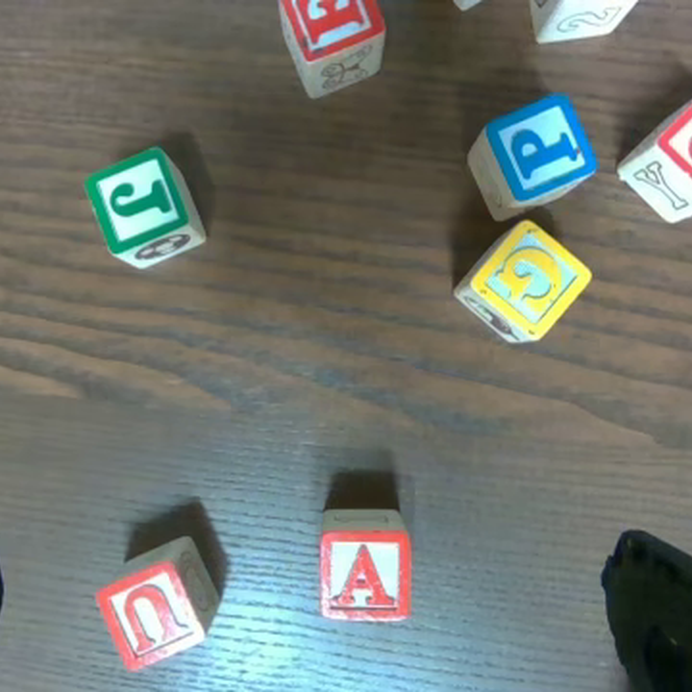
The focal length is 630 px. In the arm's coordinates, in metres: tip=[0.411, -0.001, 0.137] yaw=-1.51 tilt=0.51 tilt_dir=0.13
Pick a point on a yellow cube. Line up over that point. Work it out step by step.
Yellow cube: pixel (523, 279)
Going straight down, the gripper lands at: (309, 454)
Gap right in the picture ≈ 0.072 m
Gap up in the picture ≈ 0.063 m
Picture right, in the arm's axes = (cos(yaw), sin(yaw)) = (cos(-1.51), sin(-1.51)) = (0.061, -0.998)
Picture up, in the arm's axes = (-sin(yaw), cos(yaw)) = (0.998, 0.061)
Move = gap right × picture right + gap up × picture up = 0.072 × (0.061, -0.998) + 0.063 × (0.998, 0.061) = (0.067, -0.068) m
New position = tip + move = (0.411, -0.001) + (0.067, -0.068) = (0.478, -0.069) m
Length of the move = √(0.067² + (-0.068)²) = 0.095 m
Already lined up (within 0.02 m)? 0.095 ≥ 0.02, so no
